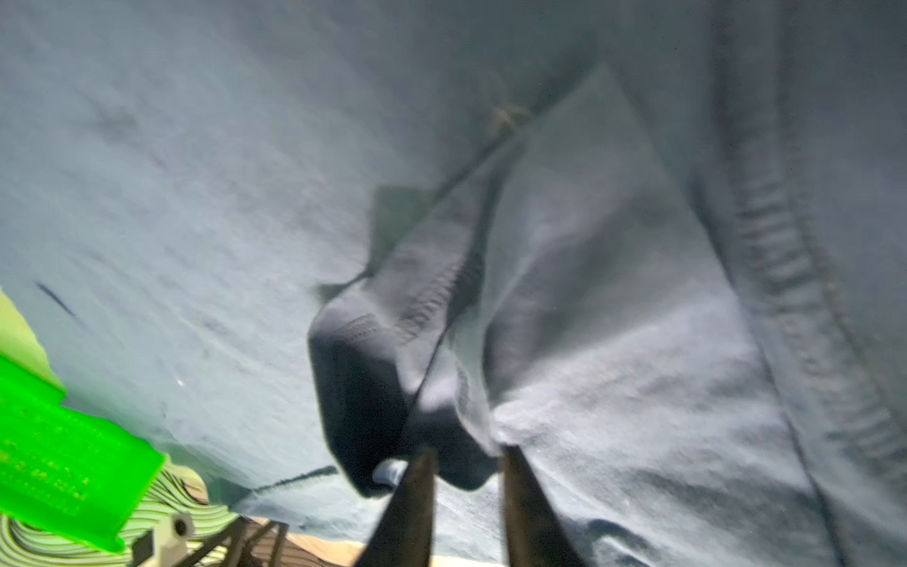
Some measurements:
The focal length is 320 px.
[request] Should the end effector go left or right so it's aligned with the small white tag at (x=388, y=476)?
[reply] left
[request] What is the projected distance from the fingertips to the small white tag at (x=388, y=476) along the approach direction in centimeters? Digits only.
[reply] 2.9
